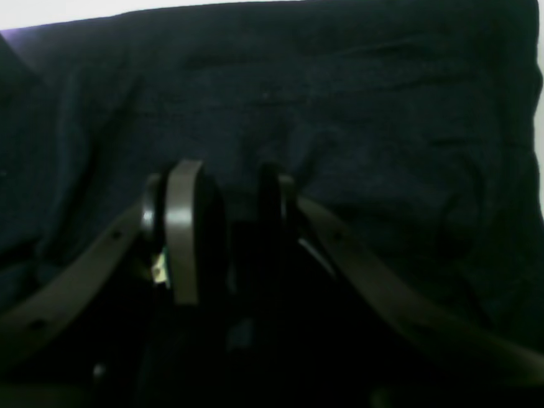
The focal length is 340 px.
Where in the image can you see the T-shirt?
(263, 99)

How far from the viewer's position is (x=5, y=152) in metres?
0.14

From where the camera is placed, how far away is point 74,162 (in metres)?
0.14

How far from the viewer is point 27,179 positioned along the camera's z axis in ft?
0.45

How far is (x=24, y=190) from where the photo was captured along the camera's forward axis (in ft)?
0.45
